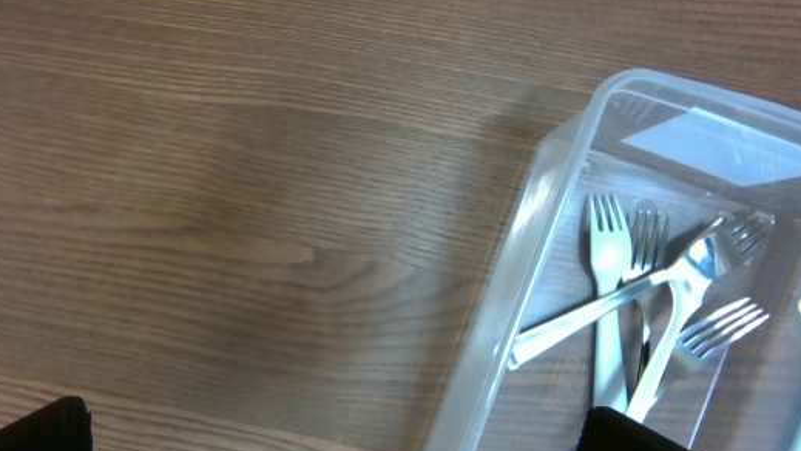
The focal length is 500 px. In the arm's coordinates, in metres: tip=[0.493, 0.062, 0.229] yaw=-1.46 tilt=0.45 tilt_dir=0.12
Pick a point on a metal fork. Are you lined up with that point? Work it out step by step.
Metal fork: at (709, 337)
Spot straight below the gripper: (339, 296)
Error right in the picture: about 0.242 m
Error up in the picture: about -0.025 m
Picture right, in the arm's axes = (cos(yaw), sin(yaw)) = (cos(-1.46), sin(-1.46)) = (0.111, -0.994)
Picture up, in the arm's axes = (-sin(yaw), cos(yaw)) = (0.994, 0.111)
Move = error right * picture right + error up * picture up = 0.242 * (0.111, -0.994) + (-0.025) * (0.994, 0.111) = (0.002, -0.243) m
Goal = tip + move = (0.493, 0.062) + (0.002, -0.243) = (0.495, -0.181) m
Length of the move = sqrt(0.002^2 + (-0.243)^2) = 0.243 m
Lined up (within 0.02 m)? 0.243 >= 0.02, so no
